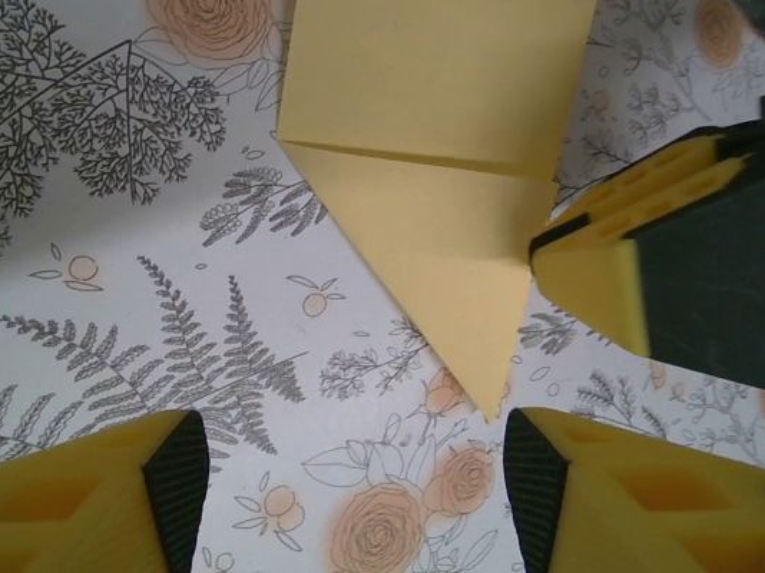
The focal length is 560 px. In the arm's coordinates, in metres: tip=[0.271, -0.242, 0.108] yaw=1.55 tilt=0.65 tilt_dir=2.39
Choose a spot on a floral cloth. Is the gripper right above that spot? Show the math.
Floral cloth: at (108, 251)
Spot straight below the gripper: (221, 343)
Gap right in the image ~ -0.034 m
Gap up in the image ~ 0.030 m
Image right, in the arm's axes = (cos(yaw), sin(yaw)) = (cos(1.55), sin(1.55)) = (0.021, 1.000)
Image up, in the arm's axes = (-sin(yaw), cos(yaw)) = (-1.000, 0.021)
Move = gap right * image right + gap up * image up = -0.034 * (0.021, 1.000) + 0.030 * (-1.000, 0.021) = (-0.031, -0.033) m
Target = tip + move = (0.271, -0.242) + (-0.031, -0.033) = (0.240, -0.275) m
Distance to move = sqrt((-0.031)**2 + (-0.033)**2) = 0.045 m
Lined up (within 0.02 m)? 0.045 >= 0.02, so no
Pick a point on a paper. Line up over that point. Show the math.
Paper: at (443, 15)
Spot straight below the gripper: (221, 343)
Gap right in the image ~ 0.062 m
Gap up in the image ~ 0.102 m
Image right, in the arm's axes = (cos(yaw), sin(yaw)) = (cos(1.55), sin(1.55)) = (0.021, 1.000)
Image up, in the arm's axes = (-sin(yaw), cos(yaw)) = (-1.000, 0.021)
Move = gap right * image right + gap up * image up = 0.062 * (0.021, 1.000) + 0.102 * (-1.000, 0.021) = (-0.101, 0.064) m
Target = tip + move = (0.271, -0.242) + (-0.101, 0.064) = (0.170, -0.178) m
Distance to move = sqrt((-0.101)**2 + 0.064**2) = 0.120 m
Already lined up (within 0.02 m)? 0.120 >= 0.02, so no
